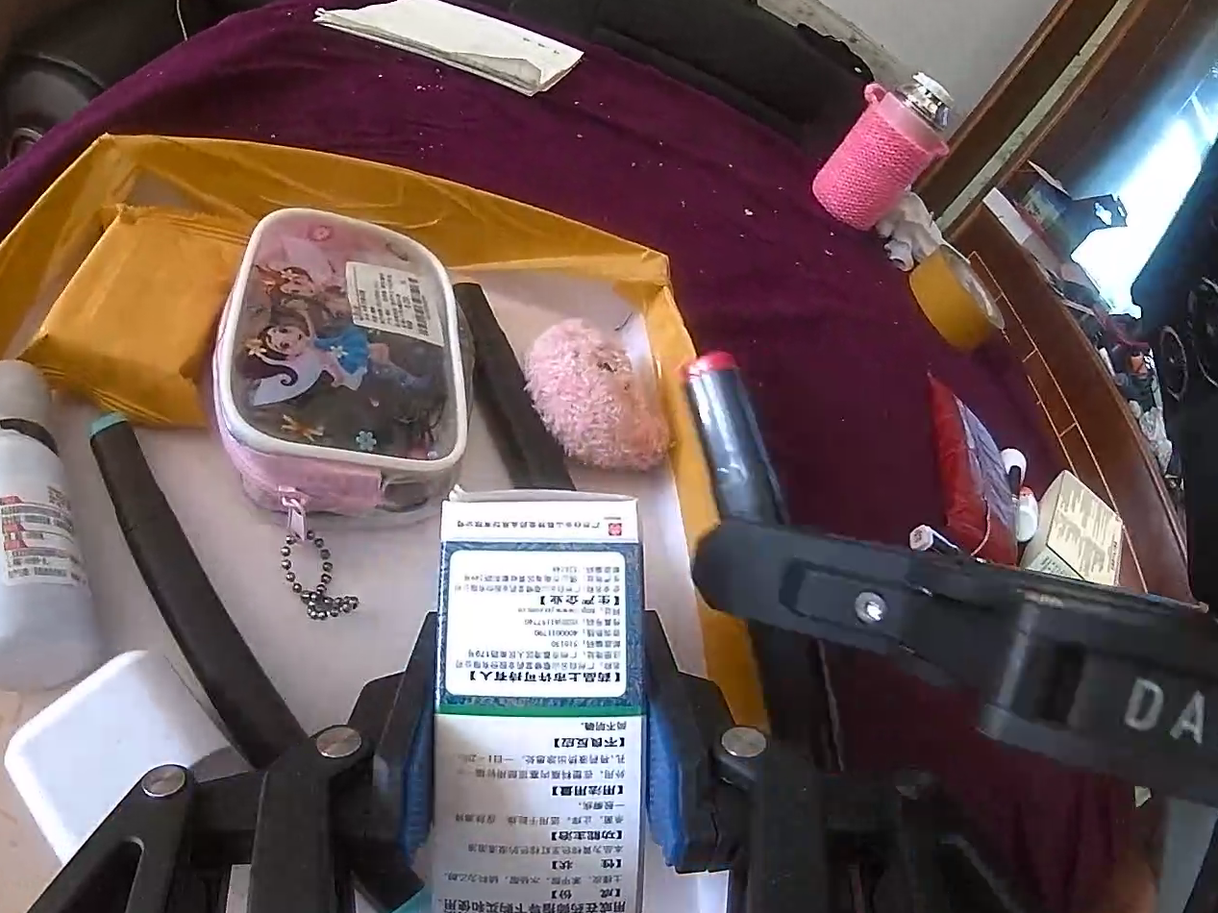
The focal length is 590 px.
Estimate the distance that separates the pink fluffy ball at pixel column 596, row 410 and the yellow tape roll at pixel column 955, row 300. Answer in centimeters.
47.3 cm
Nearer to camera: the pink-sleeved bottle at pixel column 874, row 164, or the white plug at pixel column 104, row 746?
The white plug
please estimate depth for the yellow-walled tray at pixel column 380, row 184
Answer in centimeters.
17.9 cm
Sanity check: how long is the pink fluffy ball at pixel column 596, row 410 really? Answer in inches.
2.0 in
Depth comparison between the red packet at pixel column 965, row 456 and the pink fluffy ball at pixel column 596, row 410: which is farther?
The red packet
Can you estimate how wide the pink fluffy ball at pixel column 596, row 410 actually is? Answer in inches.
1.3 in
